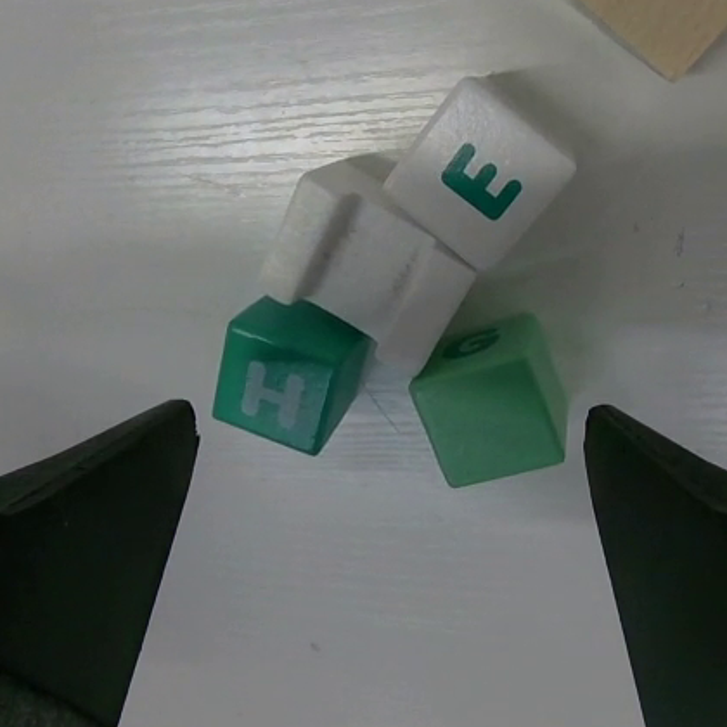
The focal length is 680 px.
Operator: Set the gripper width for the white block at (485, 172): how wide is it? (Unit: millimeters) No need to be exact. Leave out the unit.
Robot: 29
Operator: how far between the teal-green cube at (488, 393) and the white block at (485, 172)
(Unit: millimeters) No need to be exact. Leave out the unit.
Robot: 50
